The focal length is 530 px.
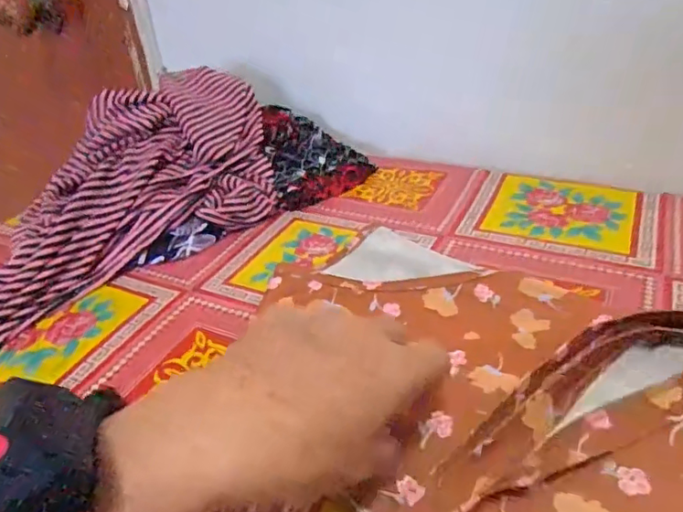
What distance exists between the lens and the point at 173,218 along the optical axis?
1.512ft

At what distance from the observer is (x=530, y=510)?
245 millimetres

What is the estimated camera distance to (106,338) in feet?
1.257

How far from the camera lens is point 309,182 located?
529 millimetres

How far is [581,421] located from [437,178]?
1.050ft

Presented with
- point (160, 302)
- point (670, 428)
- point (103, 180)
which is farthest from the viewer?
point (103, 180)

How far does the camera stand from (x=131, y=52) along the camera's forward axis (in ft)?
2.194

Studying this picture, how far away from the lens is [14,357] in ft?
1.211

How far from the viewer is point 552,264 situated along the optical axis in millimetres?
419

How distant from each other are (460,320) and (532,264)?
0.311 feet

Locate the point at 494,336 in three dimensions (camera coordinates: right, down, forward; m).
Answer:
(0.099, 0.052, 0.351)

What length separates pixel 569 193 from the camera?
19.91 inches

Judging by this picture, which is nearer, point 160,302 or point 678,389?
point 678,389

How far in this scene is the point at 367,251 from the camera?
0.427 m

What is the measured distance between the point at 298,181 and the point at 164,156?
12.9 cm

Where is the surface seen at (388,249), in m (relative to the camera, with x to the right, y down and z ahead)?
(0.037, -0.006, 0.429)

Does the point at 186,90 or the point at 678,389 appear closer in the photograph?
the point at 678,389

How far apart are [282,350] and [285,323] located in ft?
0.061

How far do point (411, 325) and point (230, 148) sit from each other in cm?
26.6

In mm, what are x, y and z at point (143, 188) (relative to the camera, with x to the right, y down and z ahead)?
(-175, -59, 464)

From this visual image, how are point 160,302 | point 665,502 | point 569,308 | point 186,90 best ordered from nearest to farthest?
point 665,502
point 569,308
point 160,302
point 186,90

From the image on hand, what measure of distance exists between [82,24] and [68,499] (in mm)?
597

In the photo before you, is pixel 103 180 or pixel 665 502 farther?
pixel 103 180
